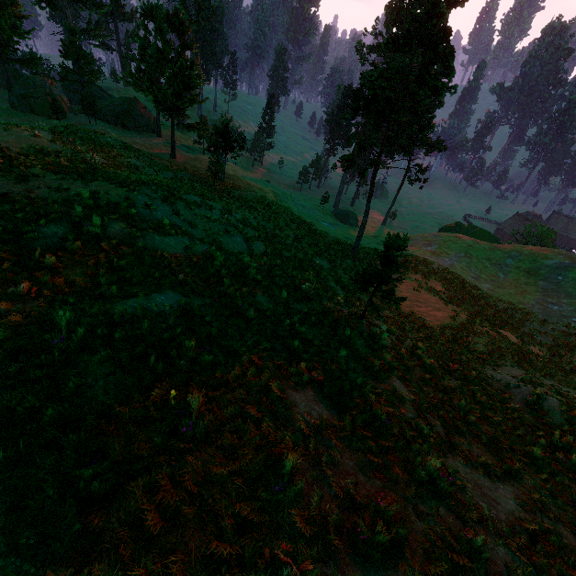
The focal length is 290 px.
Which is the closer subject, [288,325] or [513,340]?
[288,325]

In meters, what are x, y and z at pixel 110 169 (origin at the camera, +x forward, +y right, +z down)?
(18.18, -10.98, -7.34)

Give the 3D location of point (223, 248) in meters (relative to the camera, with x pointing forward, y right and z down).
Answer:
(14.19, -3.11, -1.91)

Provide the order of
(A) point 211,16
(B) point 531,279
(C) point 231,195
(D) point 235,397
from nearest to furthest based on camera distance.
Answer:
(D) point 235,397
(C) point 231,195
(B) point 531,279
(A) point 211,16

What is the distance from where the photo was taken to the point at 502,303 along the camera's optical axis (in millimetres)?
31403

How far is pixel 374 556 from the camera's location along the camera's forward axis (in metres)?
3.35

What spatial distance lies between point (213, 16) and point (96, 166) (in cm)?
4955

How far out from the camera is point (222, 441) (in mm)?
4103

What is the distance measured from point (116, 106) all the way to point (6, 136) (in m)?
36.7

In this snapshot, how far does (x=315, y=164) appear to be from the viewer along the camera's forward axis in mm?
73047

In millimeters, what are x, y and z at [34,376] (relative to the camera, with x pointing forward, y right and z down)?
(3873, -3360, 1168)

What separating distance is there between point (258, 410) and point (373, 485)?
2.12 m

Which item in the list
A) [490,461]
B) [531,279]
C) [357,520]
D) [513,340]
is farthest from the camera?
[531,279]

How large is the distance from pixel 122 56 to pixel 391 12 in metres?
57.7

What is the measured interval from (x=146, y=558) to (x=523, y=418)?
12.1 metres

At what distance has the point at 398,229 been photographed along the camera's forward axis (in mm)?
70445

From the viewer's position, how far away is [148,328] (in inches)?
213

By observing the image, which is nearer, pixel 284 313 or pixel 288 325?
pixel 288 325

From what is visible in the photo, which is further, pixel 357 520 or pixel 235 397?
pixel 235 397

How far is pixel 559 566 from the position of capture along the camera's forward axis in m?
4.54

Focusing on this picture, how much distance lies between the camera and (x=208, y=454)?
12.7ft

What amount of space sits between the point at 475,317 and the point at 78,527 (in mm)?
27798

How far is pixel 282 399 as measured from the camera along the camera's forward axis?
5284 mm
